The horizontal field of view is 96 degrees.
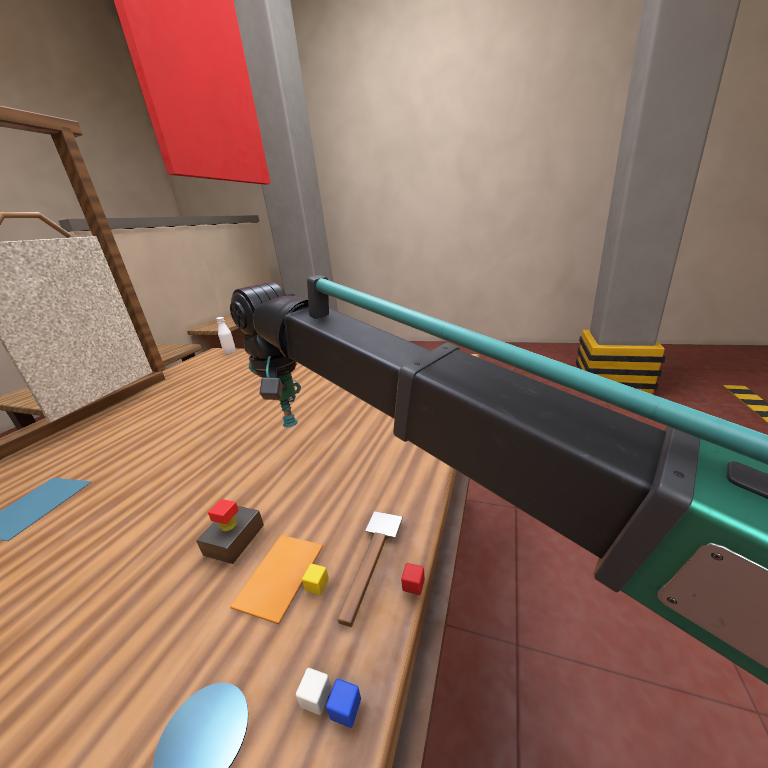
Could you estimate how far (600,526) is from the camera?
23.0 centimetres

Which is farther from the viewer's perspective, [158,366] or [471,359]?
[158,366]

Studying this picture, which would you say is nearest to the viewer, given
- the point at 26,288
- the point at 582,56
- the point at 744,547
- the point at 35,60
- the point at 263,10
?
the point at 744,547

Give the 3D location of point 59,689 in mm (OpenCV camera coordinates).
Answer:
(-429, 404, 455)

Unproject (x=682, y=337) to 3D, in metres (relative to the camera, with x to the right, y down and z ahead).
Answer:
(2.734, -0.426, 3.148)

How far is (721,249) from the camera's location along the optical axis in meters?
2.803

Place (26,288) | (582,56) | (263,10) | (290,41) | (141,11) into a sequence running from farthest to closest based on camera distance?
(582,56) > (290,41) > (263,10) > (141,11) > (26,288)

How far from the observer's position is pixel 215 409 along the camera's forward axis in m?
1.170

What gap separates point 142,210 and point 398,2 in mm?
3227

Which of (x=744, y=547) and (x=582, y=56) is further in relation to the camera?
(x=582, y=56)

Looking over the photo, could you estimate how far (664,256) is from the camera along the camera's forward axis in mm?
2093

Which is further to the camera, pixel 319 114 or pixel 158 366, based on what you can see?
pixel 319 114

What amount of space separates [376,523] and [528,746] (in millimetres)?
828

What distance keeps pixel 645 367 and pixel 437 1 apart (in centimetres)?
322.7

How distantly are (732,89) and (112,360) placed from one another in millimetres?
4131

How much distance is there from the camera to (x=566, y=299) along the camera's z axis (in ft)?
10.883

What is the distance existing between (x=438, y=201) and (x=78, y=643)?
3.656 m

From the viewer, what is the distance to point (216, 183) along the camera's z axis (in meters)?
3.951

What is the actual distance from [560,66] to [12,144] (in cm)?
444.5

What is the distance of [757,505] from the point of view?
0.183 metres

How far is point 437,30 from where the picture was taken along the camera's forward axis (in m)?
2.783

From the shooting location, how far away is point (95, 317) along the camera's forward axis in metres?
1.157

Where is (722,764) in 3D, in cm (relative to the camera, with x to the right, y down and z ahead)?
(82.3, 92.5, 83.6)
